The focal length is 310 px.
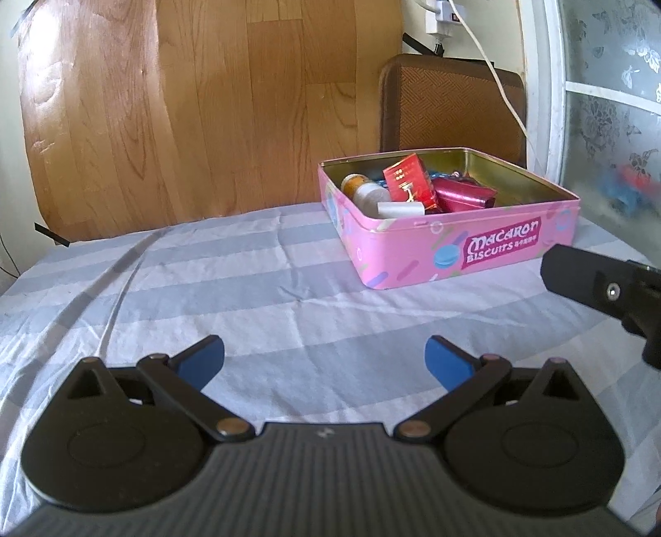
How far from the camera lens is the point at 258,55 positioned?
407mm

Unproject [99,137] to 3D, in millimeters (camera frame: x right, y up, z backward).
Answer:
(-404, 234, -414)

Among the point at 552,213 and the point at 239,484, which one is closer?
the point at 239,484

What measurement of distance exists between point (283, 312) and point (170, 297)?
0.451 feet

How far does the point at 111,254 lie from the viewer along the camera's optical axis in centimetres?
44.7

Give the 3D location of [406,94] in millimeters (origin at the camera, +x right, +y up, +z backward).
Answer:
(148, 307, -478)

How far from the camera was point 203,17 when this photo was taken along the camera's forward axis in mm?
350

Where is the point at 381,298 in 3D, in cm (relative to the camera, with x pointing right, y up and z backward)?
(5.3, -2.9, -28.1)

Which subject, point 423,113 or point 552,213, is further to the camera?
point 423,113

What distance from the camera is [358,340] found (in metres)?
0.240

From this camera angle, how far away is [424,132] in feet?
1.713

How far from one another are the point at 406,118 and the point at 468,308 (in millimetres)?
395

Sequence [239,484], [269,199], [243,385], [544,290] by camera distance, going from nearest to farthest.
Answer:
[239,484] → [243,385] → [544,290] → [269,199]

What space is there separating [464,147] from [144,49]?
0.622 metres

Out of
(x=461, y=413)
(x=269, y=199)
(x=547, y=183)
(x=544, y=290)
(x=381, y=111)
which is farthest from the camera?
(x=269, y=199)

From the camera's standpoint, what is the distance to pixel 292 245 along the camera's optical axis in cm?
39.4

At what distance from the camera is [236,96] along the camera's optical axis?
1.435 feet

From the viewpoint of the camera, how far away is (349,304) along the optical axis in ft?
0.915

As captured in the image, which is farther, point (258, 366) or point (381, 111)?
point (381, 111)

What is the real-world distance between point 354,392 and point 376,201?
0.858ft

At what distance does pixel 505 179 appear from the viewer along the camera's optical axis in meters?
0.454

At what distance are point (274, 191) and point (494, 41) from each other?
1.925 feet

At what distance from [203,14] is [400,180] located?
41.8 centimetres
